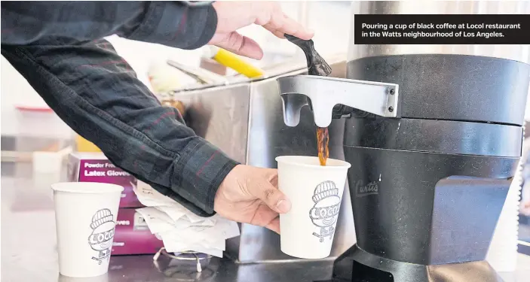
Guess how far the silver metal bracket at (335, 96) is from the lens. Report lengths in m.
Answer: 0.780
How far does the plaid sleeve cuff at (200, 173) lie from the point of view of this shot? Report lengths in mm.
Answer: 918
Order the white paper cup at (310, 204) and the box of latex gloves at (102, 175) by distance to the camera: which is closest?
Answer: white paper cup
